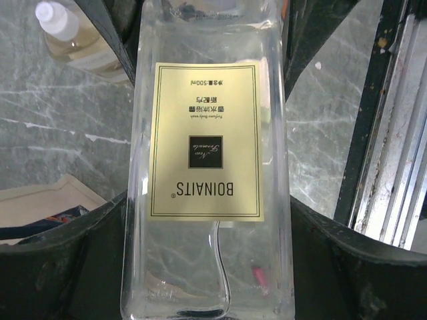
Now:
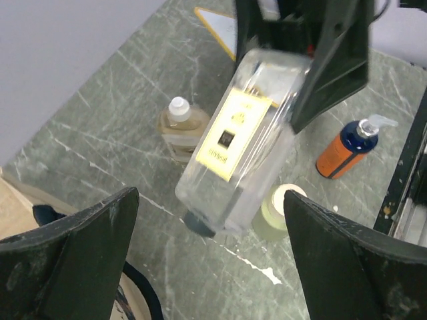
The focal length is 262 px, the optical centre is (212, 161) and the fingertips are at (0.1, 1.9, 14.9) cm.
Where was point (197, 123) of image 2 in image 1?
[94, 30]
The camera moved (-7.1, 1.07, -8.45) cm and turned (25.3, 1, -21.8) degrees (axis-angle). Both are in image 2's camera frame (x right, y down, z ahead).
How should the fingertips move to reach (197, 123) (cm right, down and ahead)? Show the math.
Same point in image 1: (94, 30)
Lens distortion: small
Without the rotation = (94, 30) rotated by (-25.3, -1, 21.8) degrees = (134, 123)
Parallax in x = 134 - 197 = -63 px
Pixels from centre = 134 - 212 = -78 px
Depth = (focal length · move right - pixels from centre · move ahead) / parallax = (262 · (-7.1) - (-78) · (-8.45)) / (-63) = (-1860.2 - 659.1) / (-63) = -2519.3 / (-63) = 40.0 cm
Right of the camera = (x - centre x) · depth / focal length = (197 - 212) · 40.0 / 262 = -2.3 cm
Down from the camera = (y - centre y) · depth / focal length = (123 - 161) · 40.0 / 262 = -5.8 cm
Offset = (right, down, depth) - fingertips = (-2.3, -5.8, 40.0) - (0.1, 1.9, 14.9) = (-2.4, -7.7, 25.1) cm
If I closed now, would that point be between the fingertips? no
